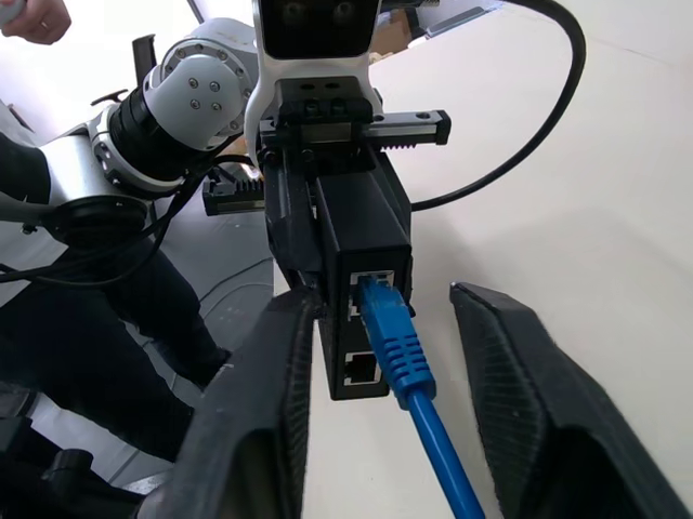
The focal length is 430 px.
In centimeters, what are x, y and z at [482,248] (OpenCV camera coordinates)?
(9.4, -0.7, 28.4)

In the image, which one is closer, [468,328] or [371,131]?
[468,328]

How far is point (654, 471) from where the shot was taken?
0.180 ft

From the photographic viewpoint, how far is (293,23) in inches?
5.75

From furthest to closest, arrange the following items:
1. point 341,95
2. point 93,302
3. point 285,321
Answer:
1. point 93,302
2. point 341,95
3. point 285,321

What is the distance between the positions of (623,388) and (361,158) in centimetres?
15.9

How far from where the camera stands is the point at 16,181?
0.823ft

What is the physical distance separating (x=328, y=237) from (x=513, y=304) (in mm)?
54

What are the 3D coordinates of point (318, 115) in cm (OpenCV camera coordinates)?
(-0.8, -5.0, 15.0)

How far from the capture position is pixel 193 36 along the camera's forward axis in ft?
0.763

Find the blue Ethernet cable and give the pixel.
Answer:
(395, 346)

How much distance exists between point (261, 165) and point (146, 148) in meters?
0.141

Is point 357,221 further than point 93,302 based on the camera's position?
No

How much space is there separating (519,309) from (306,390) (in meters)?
0.041

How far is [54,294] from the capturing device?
0.590m

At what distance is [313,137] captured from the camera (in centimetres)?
15.3

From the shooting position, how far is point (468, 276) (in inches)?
10.68

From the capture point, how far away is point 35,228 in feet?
0.955
